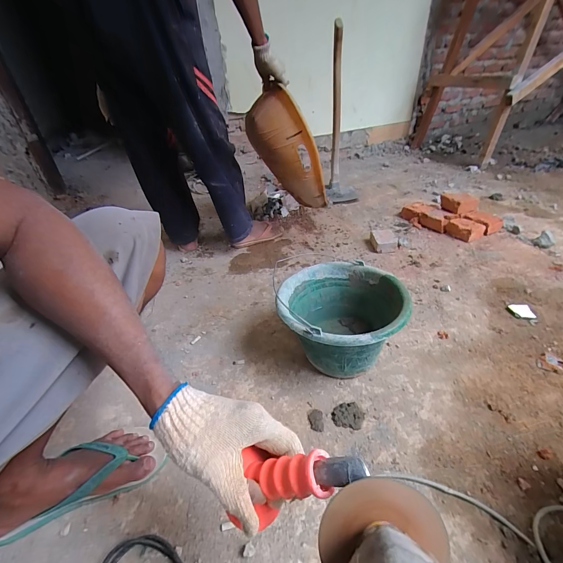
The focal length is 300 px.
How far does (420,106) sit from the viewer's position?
5.483ft

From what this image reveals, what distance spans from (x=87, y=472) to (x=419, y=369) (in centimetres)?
64.0

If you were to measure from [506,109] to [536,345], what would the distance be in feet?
3.800

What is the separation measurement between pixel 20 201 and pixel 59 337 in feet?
0.478

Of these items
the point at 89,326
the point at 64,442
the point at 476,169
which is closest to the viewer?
the point at 89,326

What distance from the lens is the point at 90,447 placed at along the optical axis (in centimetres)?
51.6

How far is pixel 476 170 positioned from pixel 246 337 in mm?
1416

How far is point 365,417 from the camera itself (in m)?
0.578

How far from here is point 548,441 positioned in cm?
51.2

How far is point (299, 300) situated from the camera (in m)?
0.690

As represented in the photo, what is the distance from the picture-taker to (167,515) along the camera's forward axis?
0.469 meters

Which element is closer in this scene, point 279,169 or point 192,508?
point 192,508

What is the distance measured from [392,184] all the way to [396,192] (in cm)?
10.0

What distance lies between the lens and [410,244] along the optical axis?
1028mm

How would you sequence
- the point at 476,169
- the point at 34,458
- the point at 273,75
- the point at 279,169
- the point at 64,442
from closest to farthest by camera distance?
1. the point at 34,458
2. the point at 64,442
3. the point at 273,75
4. the point at 279,169
5. the point at 476,169

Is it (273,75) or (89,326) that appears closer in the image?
(89,326)

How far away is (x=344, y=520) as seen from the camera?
222mm

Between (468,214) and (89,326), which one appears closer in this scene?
(89,326)

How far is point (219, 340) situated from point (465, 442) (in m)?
0.550

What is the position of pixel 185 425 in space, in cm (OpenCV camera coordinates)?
(-8.9, 13.4, 27.8)

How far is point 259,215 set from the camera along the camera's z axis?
49.60 inches

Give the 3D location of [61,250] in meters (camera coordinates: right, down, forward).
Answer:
(-0.217, -0.031, 0.297)

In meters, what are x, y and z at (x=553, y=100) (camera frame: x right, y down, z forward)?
(1.704, -1.133, 1.881)
